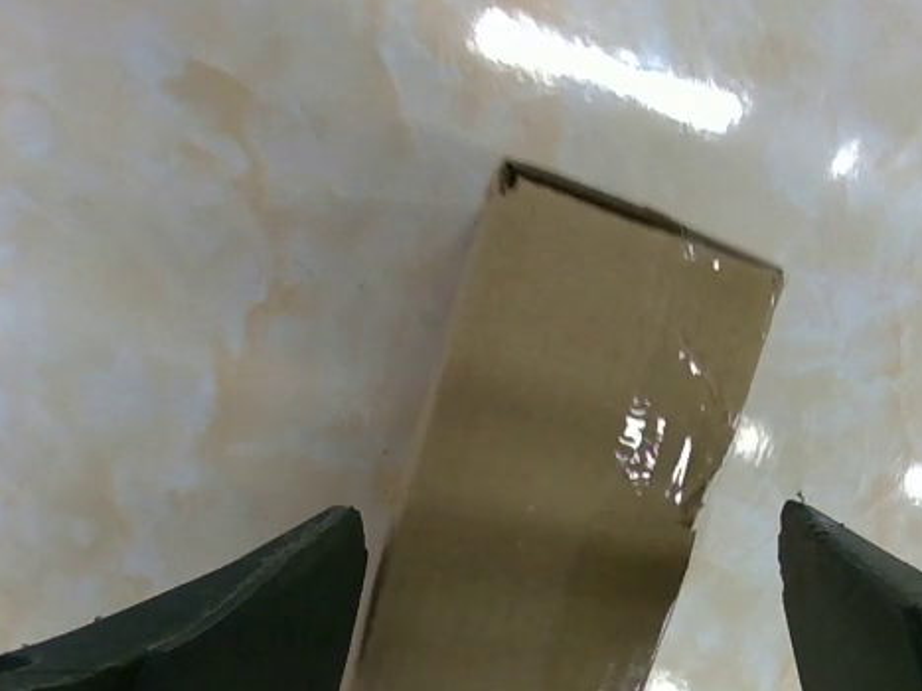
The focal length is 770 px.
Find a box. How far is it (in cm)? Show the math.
Pixel: (607, 338)
Endpoints: (395, 526), (666, 615)
Span in pixels = √((666 − 395)² + (615 − 526)²) = 285 px
Physical span ≈ 5.1 cm
Depth = focal length × physical span / span in pixels = 770 × 5.1 / 285 = 13.8 cm
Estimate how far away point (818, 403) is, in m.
0.241
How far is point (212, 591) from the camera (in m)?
0.099
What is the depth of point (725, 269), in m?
0.130
